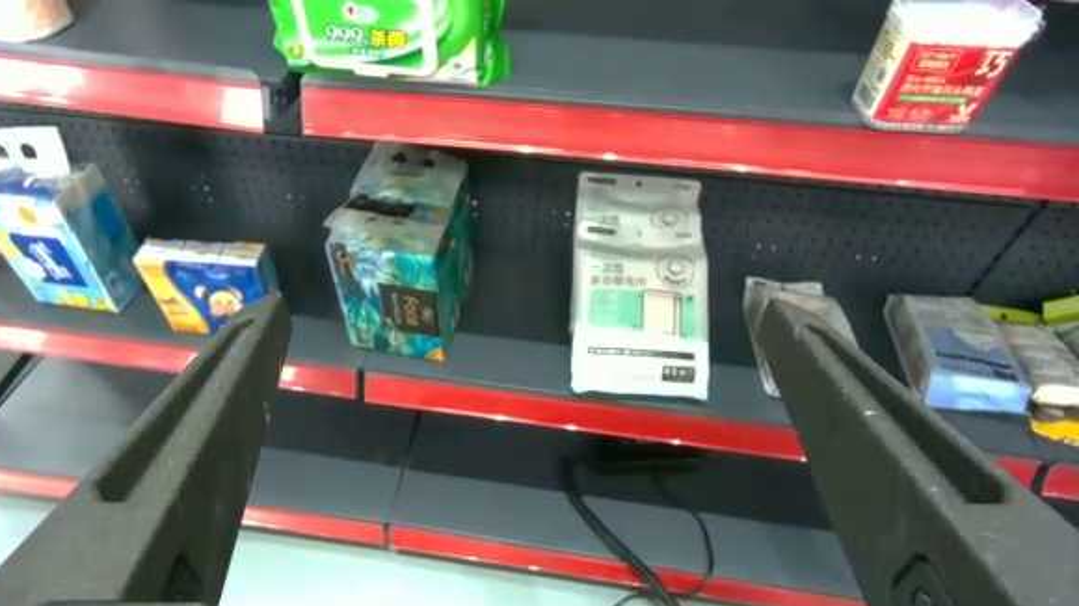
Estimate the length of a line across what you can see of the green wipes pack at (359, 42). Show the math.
Real size ≈ 19.1 cm
Edges: (274, 42), (501, 42)
Size in pixels = 501 - 274 = 227 px
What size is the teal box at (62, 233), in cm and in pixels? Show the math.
Real size ≈ 16.8 cm
Edges: (13, 268), (112, 200)
Size in pixels = √((112 - 13)² + (268 - 200)²) = 120 px
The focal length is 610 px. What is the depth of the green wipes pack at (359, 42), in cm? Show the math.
Depth = focal length · real size / size in pixels = 610 · 19.1 / 227 = 51.3 cm
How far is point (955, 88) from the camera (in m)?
0.44
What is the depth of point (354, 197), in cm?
73.2
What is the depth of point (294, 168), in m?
0.92
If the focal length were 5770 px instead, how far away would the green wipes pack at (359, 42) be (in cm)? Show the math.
Depth = focal length · real size / size in pixels = 5770 · 19.1 / 227 = 485.5 cm
